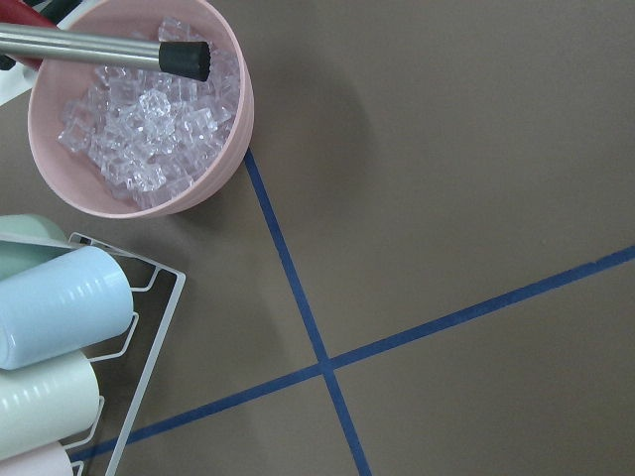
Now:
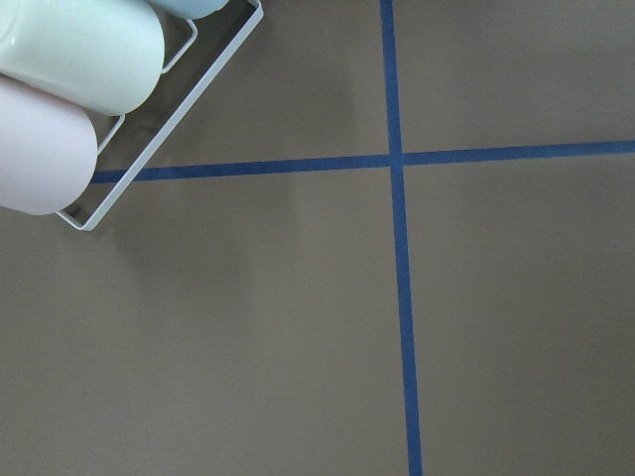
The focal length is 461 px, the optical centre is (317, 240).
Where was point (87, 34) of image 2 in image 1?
[30, 411]
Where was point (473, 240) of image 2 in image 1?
[414, 421]
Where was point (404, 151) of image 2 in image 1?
[330, 356]
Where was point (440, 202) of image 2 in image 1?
[374, 394]
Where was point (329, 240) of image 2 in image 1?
[291, 455]
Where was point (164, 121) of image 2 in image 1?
[136, 388]
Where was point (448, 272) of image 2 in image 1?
[402, 457]
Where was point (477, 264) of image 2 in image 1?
[425, 443]
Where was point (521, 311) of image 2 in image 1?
out of view
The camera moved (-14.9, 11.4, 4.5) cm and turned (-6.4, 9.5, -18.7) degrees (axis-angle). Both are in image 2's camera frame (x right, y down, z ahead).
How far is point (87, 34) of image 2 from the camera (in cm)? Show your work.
In image 1: (30, 411)
Lens distortion: small
With the camera's turn undone = (30, 411) rotated by (6.4, -9.5, 18.7) degrees = (-117, 251)
Disparity in y = 251 - 34 = 217 px
Pixels from centre = 251 - 240 = 11 px
Depth = (focal length · move down - pixels from centre · move ahead) / disparity = (461 · 11.4 - 11 · 4.5) / 217 = (5255.4 - 49.5) / 217 = 5205.9 / 217 = 24.0 cm
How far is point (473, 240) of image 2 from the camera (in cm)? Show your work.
In image 1: (414, 421)
Lens distortion: small
With the camera's turn undone = (414, 421) rotated by (6.4, -9.5, 18.7) degrees = (284, 371)
Disparity in x = 284 - 473 = -189 px
Pixels from centre = 284 - 317 = -33 px
Depth = (focal length · move right - pixels from centre · move ahead) / disparity = (461 · (-14.9) - (-33) · 4.5) / (-189) = (-6868.9 - (-148.5)) / (-189) = -6720.4 / (-189) = 35.6 cm
